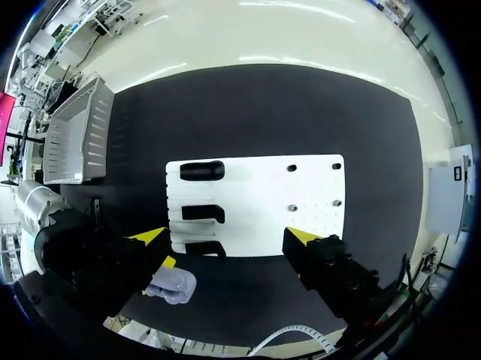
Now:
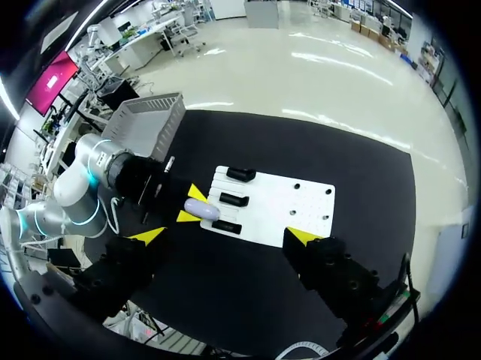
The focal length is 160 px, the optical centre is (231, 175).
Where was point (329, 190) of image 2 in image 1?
[337, 164]
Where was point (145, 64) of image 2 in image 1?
[85, 57]
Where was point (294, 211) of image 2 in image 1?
[294, 207]
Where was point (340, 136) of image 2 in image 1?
[334, 81]
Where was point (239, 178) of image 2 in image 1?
[202, 179]
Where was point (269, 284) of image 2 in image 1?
[278, 292]
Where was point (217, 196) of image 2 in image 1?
[179, 211]
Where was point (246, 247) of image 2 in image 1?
[239, 263]
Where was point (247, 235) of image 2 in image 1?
[234, 250]
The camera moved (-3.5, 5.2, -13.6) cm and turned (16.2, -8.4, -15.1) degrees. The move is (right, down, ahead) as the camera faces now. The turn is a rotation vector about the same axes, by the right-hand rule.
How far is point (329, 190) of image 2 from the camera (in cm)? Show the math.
Match in image 1: (337, 164)
Lens distortion: too large to triangulate
Estimated depth ≈ 31.3 cm
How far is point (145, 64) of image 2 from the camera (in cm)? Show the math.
Match in image 1: (85, 57)
Lens distortion: too large to triangulate
Estimated depth ≈ 264.2 cm
